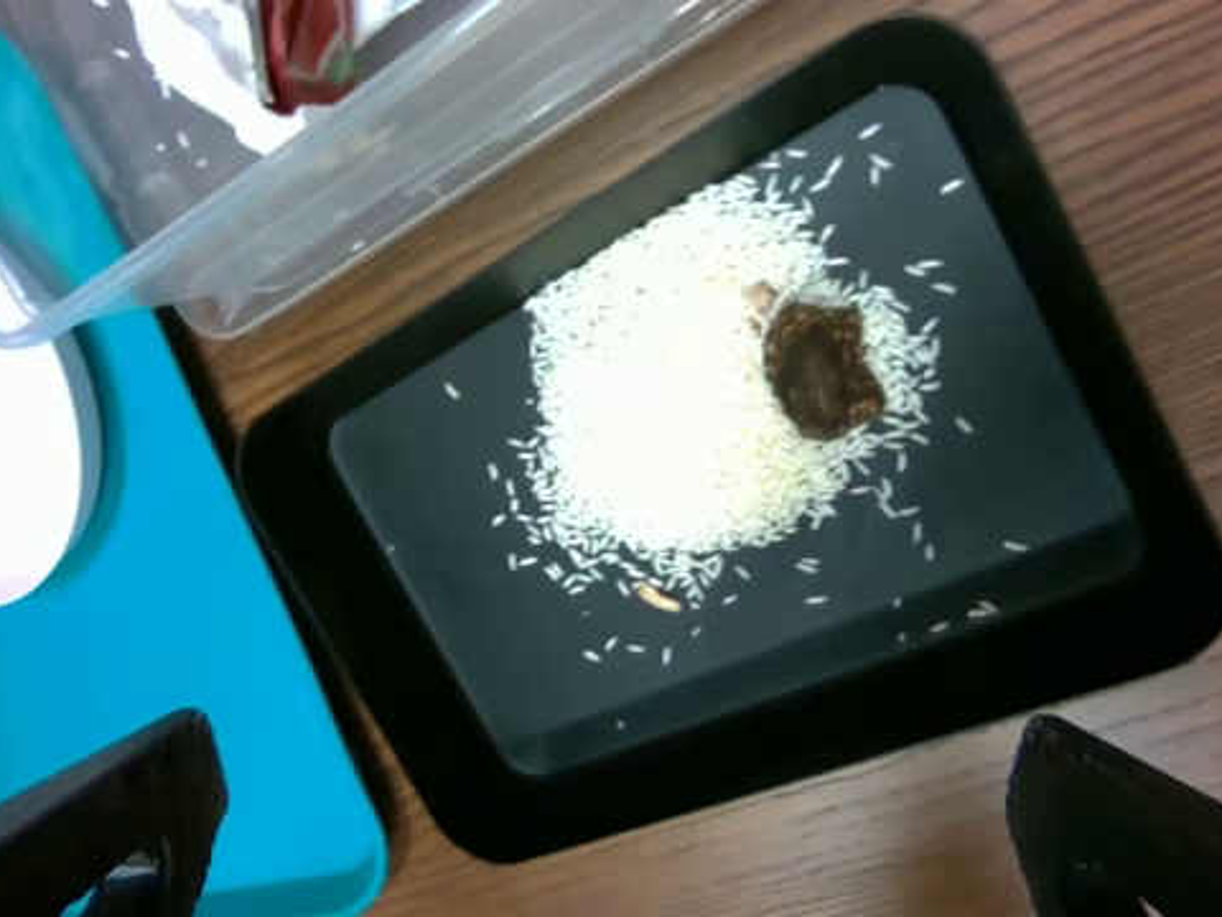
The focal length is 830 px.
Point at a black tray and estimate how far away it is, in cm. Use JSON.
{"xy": [558, 750], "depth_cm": 33.1}
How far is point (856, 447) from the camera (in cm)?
26.6
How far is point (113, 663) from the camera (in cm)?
39.4
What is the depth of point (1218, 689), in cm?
25.1
